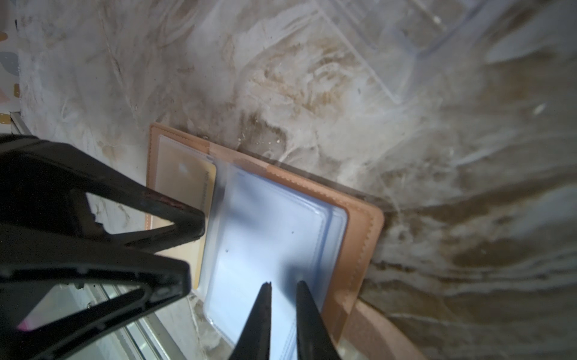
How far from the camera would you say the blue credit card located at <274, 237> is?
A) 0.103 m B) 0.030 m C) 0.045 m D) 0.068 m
A
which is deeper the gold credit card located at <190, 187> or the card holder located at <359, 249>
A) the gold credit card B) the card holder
A
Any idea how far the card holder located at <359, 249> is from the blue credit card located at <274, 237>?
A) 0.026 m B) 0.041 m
B
